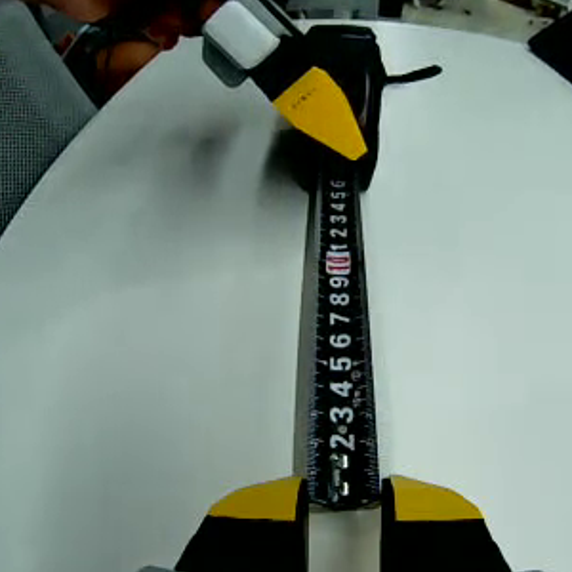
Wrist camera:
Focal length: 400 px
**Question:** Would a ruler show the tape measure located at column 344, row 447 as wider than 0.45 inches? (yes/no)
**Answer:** Yes

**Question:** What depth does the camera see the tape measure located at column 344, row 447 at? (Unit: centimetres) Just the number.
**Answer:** 11.9

